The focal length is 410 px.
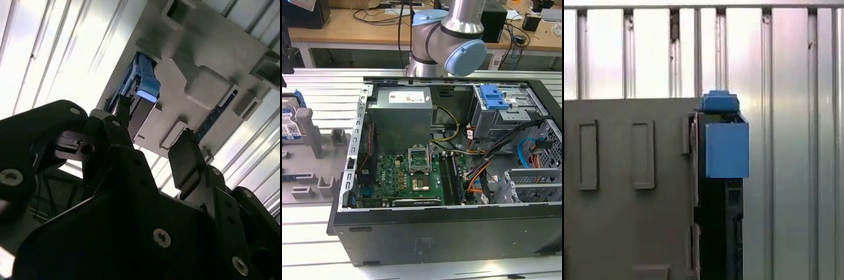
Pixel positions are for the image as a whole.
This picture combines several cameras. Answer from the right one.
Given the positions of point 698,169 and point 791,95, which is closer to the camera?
point 698,169

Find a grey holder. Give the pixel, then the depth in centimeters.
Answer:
(602,212), 33.6 centimeters

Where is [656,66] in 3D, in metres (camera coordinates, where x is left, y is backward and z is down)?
(0.041, -0.354, -0.064)

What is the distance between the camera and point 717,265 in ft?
0.638

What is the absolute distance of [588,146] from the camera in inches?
13.04

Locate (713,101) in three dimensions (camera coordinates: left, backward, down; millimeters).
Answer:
(-4, -188, -17)

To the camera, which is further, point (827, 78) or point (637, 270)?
point (827, 78)

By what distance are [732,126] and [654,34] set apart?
19.1 centimetres

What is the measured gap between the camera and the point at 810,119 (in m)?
0.363

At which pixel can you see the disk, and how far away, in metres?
(720, 212), 0.196 metres

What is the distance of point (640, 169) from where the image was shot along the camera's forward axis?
0.332 metres

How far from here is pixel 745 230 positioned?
35.1cm

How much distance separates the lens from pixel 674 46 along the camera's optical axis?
1.188ft

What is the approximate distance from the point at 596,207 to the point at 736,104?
0.642 ft

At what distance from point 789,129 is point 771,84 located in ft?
0.139

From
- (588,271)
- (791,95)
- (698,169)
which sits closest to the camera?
(698,169)

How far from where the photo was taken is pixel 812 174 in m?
0.360

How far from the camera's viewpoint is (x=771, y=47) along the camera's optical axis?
1.190 ft

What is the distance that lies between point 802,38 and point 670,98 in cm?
12.7
